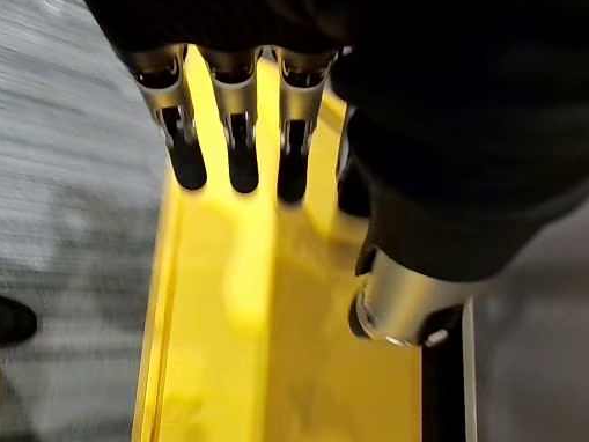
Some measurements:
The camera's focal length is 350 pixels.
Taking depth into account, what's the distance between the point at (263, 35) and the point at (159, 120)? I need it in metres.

roughly 0.083 m

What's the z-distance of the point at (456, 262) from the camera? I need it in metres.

The depth is 0.102 m.

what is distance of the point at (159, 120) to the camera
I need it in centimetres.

Estimated at 14.3 cm.

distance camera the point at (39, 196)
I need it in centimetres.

52.1 cm, roughly.

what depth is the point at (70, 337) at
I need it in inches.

19.4 in from the camera.

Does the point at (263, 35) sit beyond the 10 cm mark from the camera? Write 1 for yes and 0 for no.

0

